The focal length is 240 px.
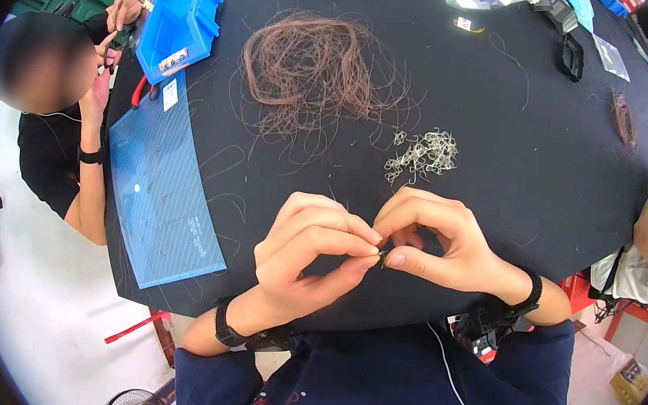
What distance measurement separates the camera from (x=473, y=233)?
0.147 m

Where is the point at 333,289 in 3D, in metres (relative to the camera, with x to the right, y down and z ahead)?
(0.006, 0.060, 0.160)

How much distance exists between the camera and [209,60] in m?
0.291

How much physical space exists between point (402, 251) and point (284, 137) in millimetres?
188

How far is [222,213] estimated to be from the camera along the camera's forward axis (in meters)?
0.291

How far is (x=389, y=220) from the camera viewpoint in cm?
16.2

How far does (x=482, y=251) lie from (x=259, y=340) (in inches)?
10.01

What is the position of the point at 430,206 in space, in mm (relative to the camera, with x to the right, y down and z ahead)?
(72, 4, 154)

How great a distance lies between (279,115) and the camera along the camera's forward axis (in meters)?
0.275

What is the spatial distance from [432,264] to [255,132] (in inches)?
9.49

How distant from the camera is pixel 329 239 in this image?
0.139m

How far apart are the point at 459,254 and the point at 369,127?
16.9 centimetres

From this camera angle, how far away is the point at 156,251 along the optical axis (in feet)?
1.022

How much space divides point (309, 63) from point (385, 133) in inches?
5.07

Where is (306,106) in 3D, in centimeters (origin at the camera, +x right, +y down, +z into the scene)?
(-2.1, -11.3, 26.9)

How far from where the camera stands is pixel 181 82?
30.1cm

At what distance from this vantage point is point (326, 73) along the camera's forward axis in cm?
26.3
